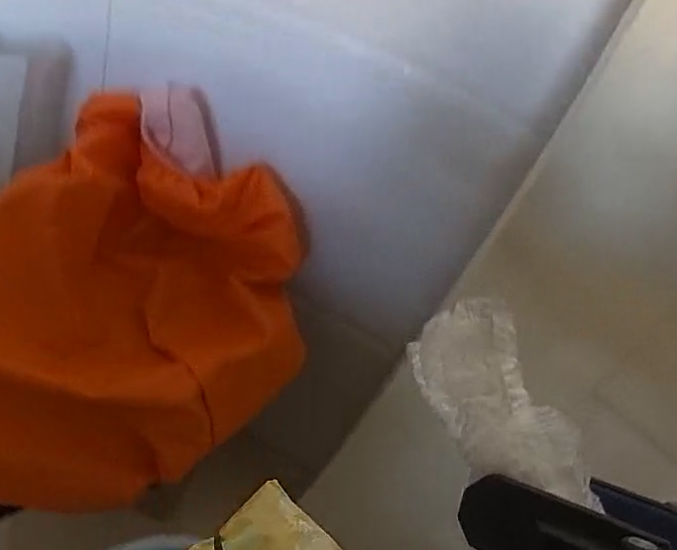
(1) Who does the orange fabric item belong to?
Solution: Can't tell from the photo
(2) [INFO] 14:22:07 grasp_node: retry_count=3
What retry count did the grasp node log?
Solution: 3 retries
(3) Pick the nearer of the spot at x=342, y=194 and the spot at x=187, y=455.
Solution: spot at x=187, y=455
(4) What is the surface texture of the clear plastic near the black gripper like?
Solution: Crinkled and wrinkly
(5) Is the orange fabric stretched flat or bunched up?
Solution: It is bunched up, with loose folds.
